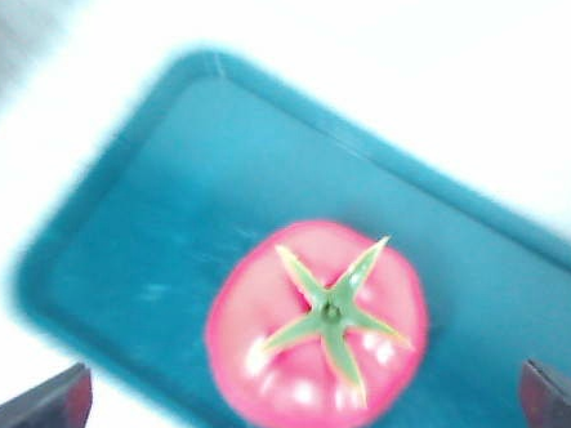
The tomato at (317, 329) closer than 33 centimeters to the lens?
yep
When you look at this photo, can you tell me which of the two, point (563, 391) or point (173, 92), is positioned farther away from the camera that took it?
point (173, 92)
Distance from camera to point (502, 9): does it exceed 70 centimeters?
nope
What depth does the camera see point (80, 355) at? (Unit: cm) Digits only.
25.6
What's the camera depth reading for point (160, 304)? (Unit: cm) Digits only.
26.1
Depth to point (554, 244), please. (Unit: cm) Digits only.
26.0
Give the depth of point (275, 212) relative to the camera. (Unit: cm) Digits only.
27.2
